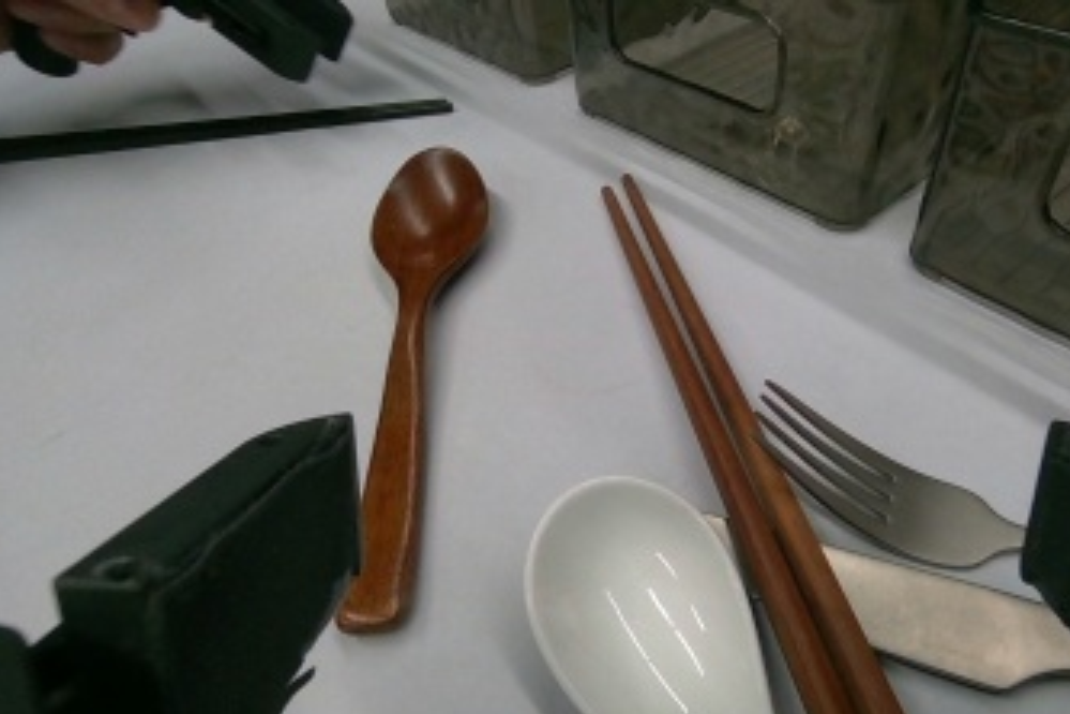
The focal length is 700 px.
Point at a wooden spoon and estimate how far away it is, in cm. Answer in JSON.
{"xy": [432, 204], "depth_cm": 23.9}
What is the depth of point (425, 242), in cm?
23.0
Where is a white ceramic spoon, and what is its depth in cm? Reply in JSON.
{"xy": [637, 599], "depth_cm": 13.9}
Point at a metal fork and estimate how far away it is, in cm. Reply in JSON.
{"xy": [920, 516], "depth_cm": 16.1}
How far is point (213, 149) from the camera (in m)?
0.325
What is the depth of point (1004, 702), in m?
0.133
